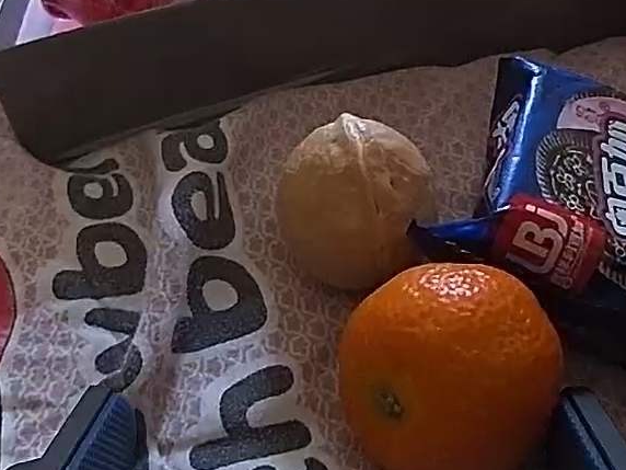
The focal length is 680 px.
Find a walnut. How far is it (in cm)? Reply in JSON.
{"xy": [355, 202], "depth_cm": 12.8}
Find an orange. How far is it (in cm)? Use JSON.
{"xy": [451, 377], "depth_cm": 10.2}
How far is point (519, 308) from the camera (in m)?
0.109
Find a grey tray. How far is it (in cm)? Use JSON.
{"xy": [183, 59], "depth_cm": 16.8}
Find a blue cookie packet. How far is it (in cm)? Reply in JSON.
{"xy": [610, 191], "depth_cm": 12.8}
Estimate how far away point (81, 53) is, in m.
0.160
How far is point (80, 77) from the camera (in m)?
0.164
